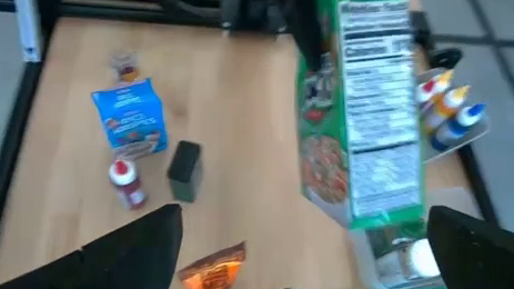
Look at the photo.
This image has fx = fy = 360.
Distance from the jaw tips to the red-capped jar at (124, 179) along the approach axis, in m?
about 0.298 m

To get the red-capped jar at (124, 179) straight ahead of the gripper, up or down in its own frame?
down

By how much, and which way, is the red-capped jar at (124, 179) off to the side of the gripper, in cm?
left 19.1 cm

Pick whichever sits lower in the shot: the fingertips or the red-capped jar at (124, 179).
the fingertips

